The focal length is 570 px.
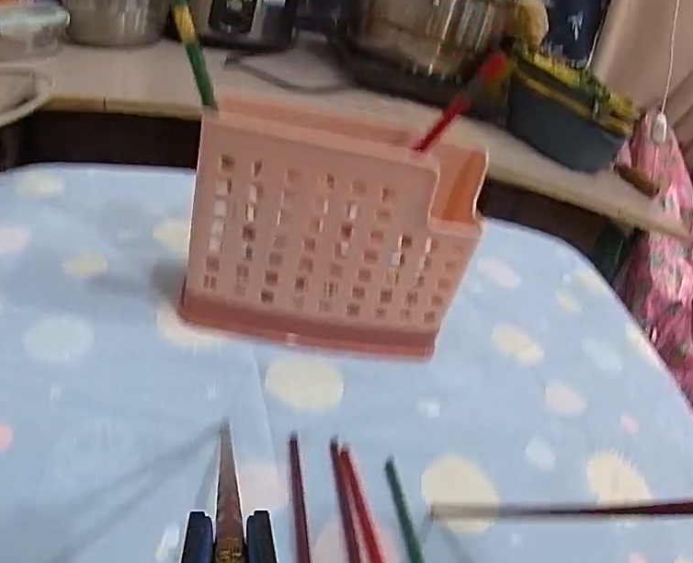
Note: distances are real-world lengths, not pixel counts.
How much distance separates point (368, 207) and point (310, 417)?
128 millimetres

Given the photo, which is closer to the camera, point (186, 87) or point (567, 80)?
point (186, 87)

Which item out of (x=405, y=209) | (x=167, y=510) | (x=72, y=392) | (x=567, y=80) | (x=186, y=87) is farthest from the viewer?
(x=567, y=80)

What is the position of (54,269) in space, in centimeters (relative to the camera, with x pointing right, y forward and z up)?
(-21.1, 37.5, 1.5)

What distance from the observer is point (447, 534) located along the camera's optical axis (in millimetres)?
286

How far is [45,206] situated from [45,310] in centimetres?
15.2

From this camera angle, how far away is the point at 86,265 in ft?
1.278

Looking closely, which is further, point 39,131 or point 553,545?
point 39,131

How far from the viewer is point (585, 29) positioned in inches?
44.18

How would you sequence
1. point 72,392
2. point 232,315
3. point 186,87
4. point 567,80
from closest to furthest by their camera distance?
point 72,392 → point 232,315 → point 186,87 → point 567,80

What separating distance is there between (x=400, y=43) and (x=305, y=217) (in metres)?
0.660

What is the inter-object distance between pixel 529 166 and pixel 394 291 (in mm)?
556

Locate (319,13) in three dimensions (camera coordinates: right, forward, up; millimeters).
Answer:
(-34, 1180, 607)

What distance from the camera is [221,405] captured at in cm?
31.6

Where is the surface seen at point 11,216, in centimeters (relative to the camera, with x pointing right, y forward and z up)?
(-27.8, 41.8, 6.5)

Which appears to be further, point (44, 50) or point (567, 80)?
point (567, 80)

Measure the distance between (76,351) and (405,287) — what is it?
0.213 metres

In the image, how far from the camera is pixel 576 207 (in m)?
0.955

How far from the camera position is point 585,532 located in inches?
12.34

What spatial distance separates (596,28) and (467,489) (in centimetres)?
120.0

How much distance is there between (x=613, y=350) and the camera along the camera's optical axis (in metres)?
0.503

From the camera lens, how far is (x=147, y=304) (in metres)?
0.371

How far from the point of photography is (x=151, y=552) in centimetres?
22.9
